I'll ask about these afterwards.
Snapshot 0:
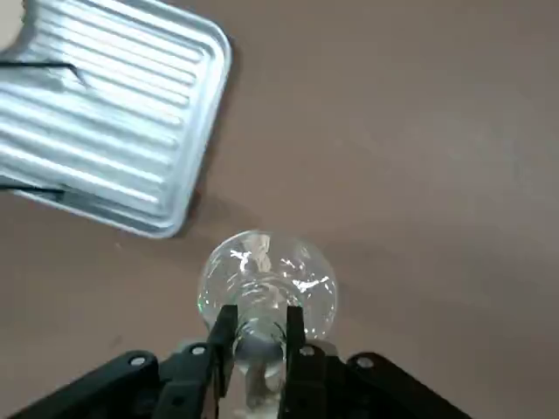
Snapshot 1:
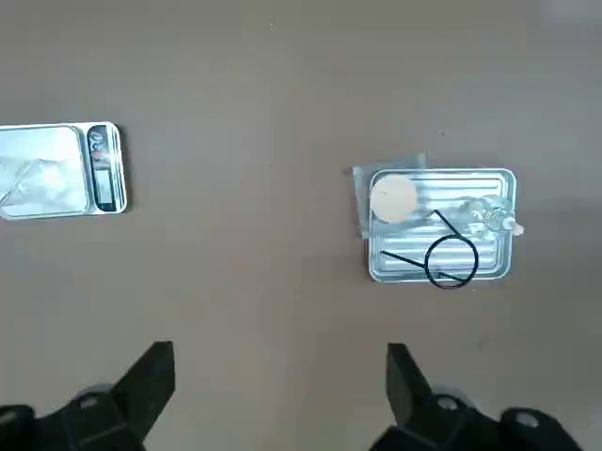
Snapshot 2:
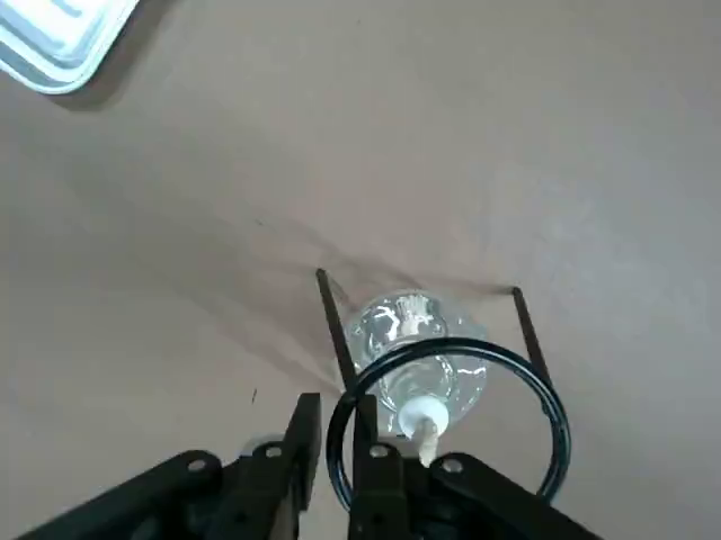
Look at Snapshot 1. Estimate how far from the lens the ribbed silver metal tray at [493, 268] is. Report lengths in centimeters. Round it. 66 centimeters
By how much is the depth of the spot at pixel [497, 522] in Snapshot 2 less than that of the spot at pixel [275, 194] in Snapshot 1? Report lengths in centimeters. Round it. 54 centimeters
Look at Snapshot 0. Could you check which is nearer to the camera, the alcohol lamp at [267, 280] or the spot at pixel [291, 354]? the spot at pixel [291, 354]
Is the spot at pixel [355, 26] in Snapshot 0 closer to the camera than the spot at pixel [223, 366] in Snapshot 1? yes
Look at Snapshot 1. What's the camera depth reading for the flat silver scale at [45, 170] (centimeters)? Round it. 59 centimeters
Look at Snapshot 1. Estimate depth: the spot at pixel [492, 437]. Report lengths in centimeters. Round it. 9 centimeters
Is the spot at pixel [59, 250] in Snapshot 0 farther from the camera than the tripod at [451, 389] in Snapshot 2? yes
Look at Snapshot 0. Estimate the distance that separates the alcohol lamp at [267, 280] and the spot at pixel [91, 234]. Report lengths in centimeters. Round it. 23 centimeters
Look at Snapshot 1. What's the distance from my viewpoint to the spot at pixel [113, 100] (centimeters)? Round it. 59 centimeters
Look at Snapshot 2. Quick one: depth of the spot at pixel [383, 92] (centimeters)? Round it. 24 centimeters
